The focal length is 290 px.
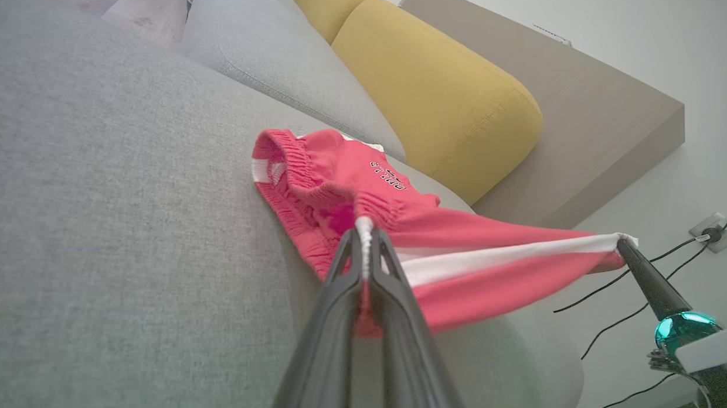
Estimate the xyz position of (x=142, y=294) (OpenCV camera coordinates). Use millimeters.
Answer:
(-101, 41, 126)

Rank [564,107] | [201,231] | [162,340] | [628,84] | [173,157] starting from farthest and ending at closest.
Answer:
1. [564,107]
2. [628,84]
3. [173,157]
4. [201,231]
5. [162,340]

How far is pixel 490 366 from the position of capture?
27.3 centimetres

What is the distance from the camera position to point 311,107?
610 millimetres

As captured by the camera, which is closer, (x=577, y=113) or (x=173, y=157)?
(x=173, y=157)

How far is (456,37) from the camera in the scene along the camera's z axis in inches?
52.42

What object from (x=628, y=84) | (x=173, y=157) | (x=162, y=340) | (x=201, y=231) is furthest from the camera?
(x=628, y=84)

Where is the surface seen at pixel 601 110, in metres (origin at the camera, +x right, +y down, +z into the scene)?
(0.697, -0.274, 0.824)

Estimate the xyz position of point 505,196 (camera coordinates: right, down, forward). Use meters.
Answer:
(0.481, -0.024, 0.972)

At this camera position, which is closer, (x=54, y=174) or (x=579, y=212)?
(x=54, y=174)

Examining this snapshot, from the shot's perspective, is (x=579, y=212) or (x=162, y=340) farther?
(x=579, y=212)

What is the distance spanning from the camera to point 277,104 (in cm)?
38.3

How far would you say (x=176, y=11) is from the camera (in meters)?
1.43

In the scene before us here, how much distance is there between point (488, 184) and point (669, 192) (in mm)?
550

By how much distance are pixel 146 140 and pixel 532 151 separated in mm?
1037

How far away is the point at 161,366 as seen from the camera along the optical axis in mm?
114

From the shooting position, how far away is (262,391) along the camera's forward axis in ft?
0.44

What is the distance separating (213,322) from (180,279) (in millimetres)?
28

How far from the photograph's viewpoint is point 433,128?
860 millimetres

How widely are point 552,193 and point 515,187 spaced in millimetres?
113

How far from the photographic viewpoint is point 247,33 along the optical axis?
0.63 metres

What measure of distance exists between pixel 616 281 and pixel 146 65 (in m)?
1.24

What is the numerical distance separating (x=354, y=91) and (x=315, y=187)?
759 millimetres
